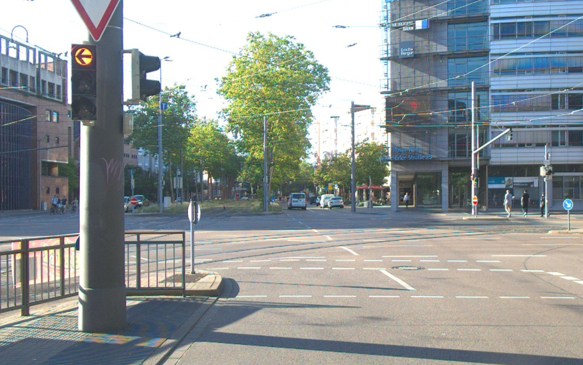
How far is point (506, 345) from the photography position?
6.67 m

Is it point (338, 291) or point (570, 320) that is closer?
point (570, 320)

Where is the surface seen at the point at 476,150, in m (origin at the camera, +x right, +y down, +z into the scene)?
(16.83, -2.81, 57.41)

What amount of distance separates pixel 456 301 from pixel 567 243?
1273cm

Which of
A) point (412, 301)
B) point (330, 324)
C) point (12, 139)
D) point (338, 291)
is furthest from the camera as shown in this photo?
point (12, 139)

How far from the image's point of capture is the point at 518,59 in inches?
2333

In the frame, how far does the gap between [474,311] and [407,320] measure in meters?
1.18

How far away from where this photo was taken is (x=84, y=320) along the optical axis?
7416 mm

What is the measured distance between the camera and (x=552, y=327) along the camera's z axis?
7465mm

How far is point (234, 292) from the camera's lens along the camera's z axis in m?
10.7

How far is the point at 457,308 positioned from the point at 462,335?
1.79 meters

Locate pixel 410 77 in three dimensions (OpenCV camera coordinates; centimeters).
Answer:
(1174, -984, 6258)

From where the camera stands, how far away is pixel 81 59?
721 centimetres

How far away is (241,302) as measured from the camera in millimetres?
9632

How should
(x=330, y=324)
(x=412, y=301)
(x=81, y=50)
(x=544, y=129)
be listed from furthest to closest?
(x=544, y=129)
(x=412, y=301)
(x=330, y=324)
(x=81, y=50)

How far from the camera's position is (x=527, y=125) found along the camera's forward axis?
194 feet

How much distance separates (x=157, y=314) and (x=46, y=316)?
1450 mm

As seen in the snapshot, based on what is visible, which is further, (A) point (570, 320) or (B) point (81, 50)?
(A) point (570, 320)

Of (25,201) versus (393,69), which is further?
(25,201)

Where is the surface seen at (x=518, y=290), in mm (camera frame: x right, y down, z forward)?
(3801, 1735, 10485)

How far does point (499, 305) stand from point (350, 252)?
8.68 m

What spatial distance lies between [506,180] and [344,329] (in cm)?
5761

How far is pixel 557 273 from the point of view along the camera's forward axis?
13.1 metres
